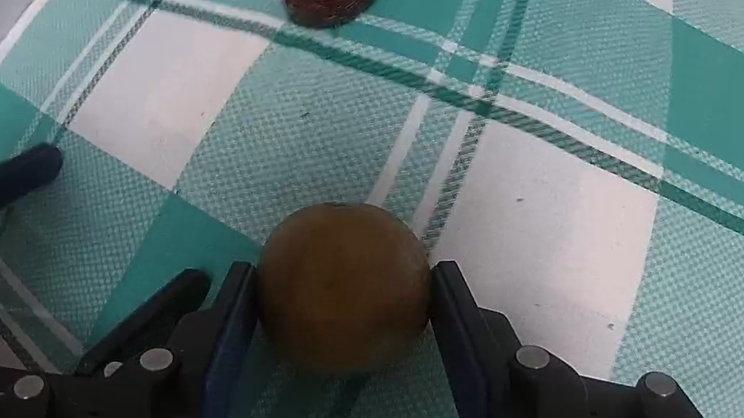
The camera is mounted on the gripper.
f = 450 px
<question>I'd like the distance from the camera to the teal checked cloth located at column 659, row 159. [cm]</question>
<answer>14.1 cm</answer>
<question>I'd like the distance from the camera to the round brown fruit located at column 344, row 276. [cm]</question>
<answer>10.5 cm</answer>
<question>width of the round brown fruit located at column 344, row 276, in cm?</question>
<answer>4.5 cm</answer>
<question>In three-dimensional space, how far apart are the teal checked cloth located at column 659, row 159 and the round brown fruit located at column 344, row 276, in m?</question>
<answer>0.130 m</answer>
